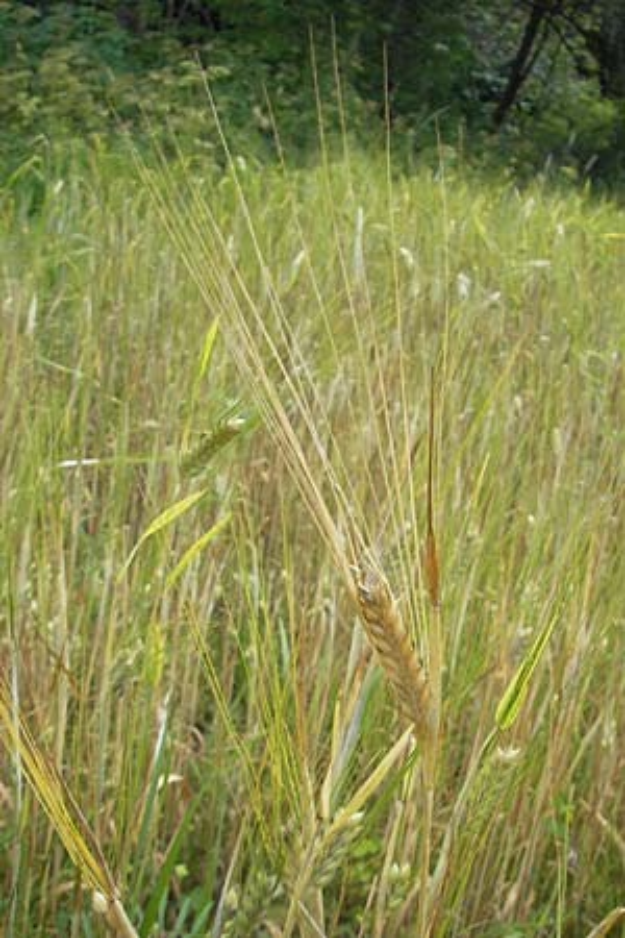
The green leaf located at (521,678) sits 93.5 cm from the camera.
